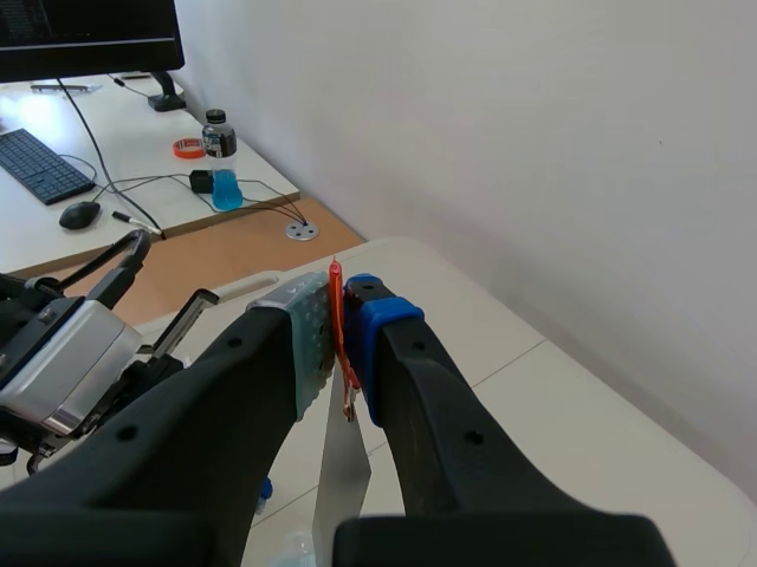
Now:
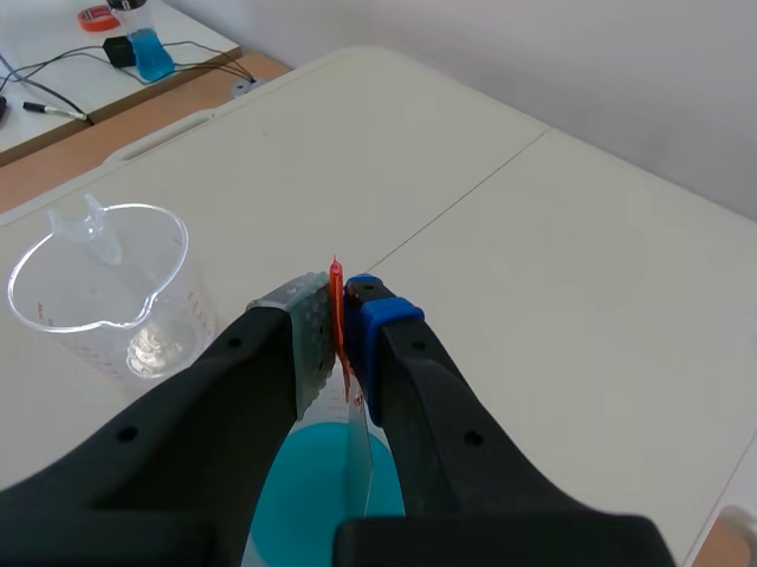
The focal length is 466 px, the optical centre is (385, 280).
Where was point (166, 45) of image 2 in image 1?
[239, 181]
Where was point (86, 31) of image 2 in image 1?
[177, 157]
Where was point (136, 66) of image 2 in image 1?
[211, 195]
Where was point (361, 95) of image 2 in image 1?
[397, 281]
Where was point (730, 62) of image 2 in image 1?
[690, 313]
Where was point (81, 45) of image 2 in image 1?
[171, 172]
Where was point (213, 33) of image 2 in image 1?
[279, 176]
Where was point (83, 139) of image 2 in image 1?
[154, 251]
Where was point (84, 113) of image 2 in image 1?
[160, 229]
